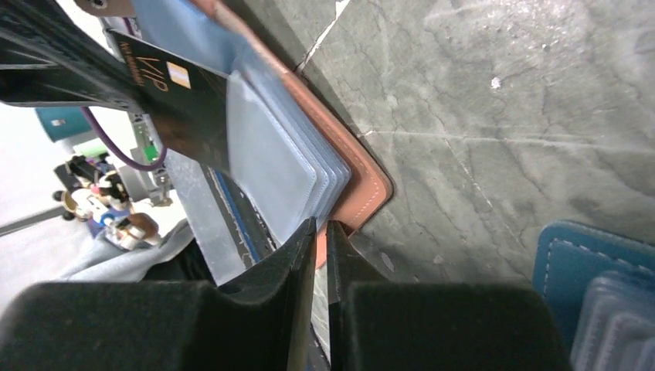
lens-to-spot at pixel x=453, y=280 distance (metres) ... 0.105
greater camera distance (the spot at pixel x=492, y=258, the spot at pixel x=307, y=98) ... spot at pixel x=307, y=98
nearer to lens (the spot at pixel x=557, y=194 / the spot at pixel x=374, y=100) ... spot at pixel x=557, y=194
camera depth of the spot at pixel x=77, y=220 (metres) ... 2.266
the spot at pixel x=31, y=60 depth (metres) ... 0.148
